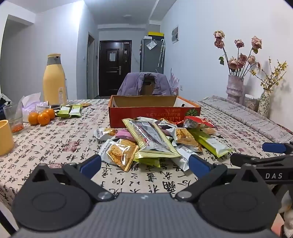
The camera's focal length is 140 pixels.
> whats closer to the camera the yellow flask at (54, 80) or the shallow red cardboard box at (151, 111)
The shallow red cardboard box, I think.
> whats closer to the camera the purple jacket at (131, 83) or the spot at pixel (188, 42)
The purple jacket at (131, 83), I think.
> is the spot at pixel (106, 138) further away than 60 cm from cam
no
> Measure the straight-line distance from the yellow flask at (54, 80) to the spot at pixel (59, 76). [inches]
My estimate is 1.4 in.
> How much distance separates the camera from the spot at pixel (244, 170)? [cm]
It's roughly 6.8 cm from the lens.
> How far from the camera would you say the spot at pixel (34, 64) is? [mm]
Looks like 2199 mm.
